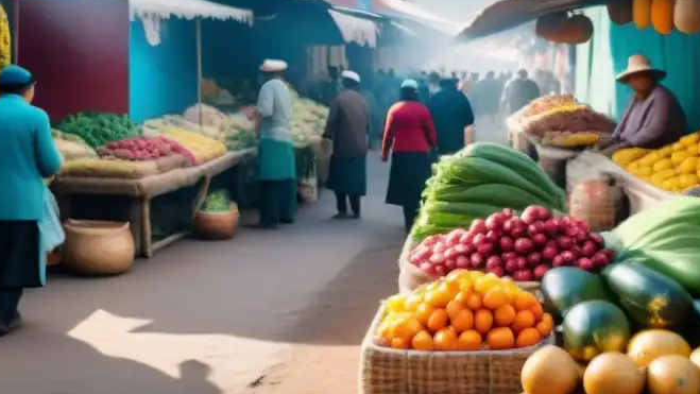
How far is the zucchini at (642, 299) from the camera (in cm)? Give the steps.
Edge pixels: (616, 262), (681, 327)
True size ≈ 32.0 cm
Apparent size = √((681 - 616)² + (327 - 262)²) = 92 px
Focal length ≈ 1040 px
Distance from the camera = focal length · true size / apparent size = 1040 · 32.0 / 92 = 361.7 cm
